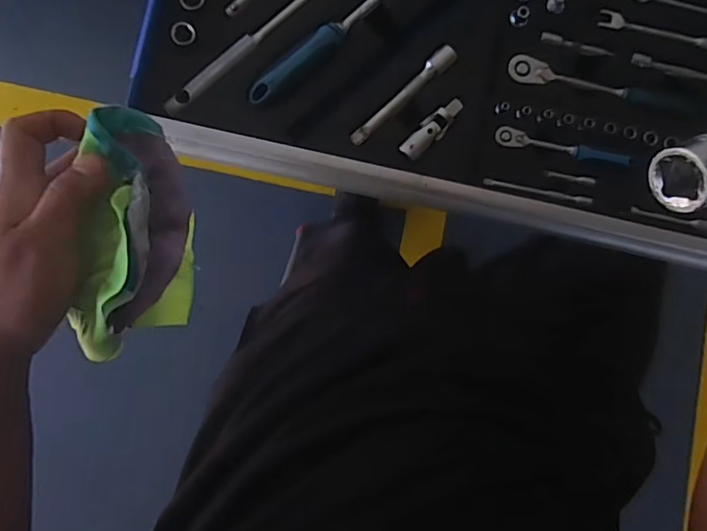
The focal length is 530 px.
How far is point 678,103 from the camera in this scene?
1.530 feet

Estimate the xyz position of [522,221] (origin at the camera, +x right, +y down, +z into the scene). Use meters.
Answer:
(0.138, -0.036, 0.427)

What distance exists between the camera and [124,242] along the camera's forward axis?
0.31 meters

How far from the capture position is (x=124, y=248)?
1.017ft

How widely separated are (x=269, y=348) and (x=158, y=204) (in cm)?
16.6

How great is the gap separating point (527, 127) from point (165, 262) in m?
0.33

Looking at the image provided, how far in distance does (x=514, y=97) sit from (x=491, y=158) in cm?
6.3

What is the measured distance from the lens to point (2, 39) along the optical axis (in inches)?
51.43

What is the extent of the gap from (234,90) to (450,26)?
8.10 inches

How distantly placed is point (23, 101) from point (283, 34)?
113.8 cm

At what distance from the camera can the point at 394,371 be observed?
41.9 centimetres

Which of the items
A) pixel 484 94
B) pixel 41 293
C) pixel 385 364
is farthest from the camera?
pixel 484 94

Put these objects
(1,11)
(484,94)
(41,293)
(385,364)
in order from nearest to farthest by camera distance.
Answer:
(41,293)
(385,364)
(484,94)
(1,11)

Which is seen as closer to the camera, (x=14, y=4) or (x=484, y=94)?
(x=484, y=94)

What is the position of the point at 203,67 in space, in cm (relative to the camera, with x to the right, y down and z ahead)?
(-12.7, -16.7, 44.4)

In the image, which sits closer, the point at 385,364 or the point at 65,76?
the point at 385,364

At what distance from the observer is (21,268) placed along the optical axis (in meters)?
0.29

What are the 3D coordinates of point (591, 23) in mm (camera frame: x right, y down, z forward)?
(225, -228, 483)

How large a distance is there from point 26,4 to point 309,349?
4.534 ft

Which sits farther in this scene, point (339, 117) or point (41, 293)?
point (339, 117)

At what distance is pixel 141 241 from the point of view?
0.32m

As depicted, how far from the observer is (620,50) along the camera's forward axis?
1.587ft

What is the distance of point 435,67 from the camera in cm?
46.3
